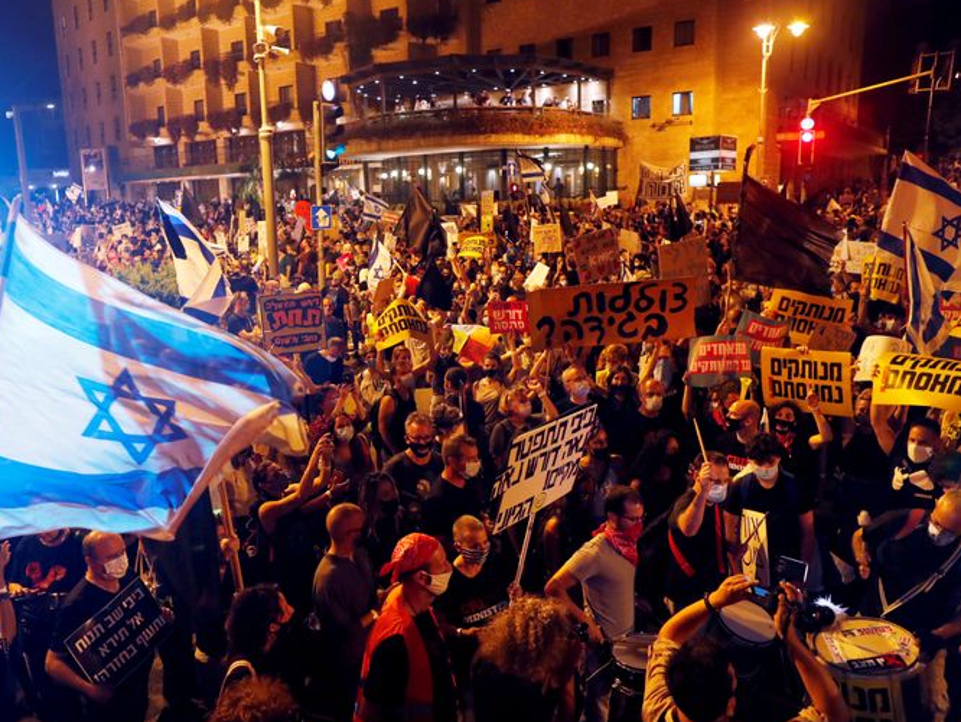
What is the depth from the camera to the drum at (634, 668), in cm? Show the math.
Opposite edges: (640, 632), (624, 695)
True span parallel to the image plane ≈ 33.3 cm
Span in the image = √((640 - 624)² + (695 - 632)²) = 65 px
Focal length ≈ 850 px
Distance from the camera = focal length × true span / span in the image = 850 × 33.3 / 65 = 435.5 cm
